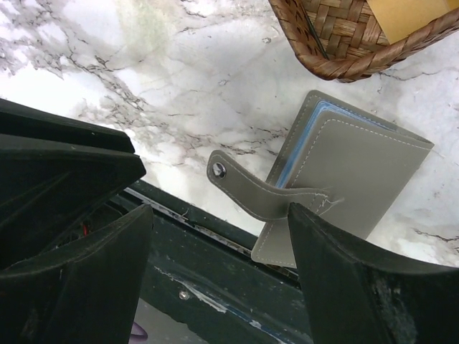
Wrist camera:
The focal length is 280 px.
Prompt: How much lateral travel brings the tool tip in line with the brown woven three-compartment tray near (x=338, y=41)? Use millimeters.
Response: right: 72 millimeters

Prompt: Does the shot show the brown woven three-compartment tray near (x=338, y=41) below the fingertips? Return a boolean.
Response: false

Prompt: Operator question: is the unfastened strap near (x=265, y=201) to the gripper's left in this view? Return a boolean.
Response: false

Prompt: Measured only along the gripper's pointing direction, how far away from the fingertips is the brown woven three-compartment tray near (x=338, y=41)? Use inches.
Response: about 3.5 inches

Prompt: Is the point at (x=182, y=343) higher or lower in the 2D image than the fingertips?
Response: lower

